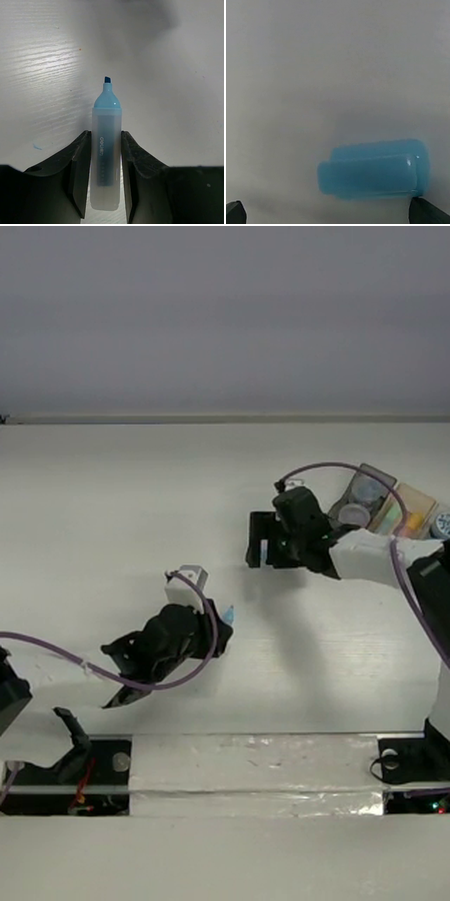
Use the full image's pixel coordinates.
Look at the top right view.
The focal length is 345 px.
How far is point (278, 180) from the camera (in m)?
0.169
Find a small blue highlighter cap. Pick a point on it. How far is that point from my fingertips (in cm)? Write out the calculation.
Where the fingertips would meet: pixel (326, 208), depth ≈ 14.9 cm
Small blue highlighter cap: pixel (371, 170), depth ≈ 13.9 cm
Ahead = object depth − fingertip depth = 13.9 − 14.9 = -1.0 cm
Right of the fingertips ≈ 1.8 cm
Down from the fingertips ≈ -1.7 cm
Total distance = √(ahead² + right² + down²) = √((-1.0)² + 1.8² + (-1.7)²) = 2.7 cm
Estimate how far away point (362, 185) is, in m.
0.142
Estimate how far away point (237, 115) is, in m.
0.170
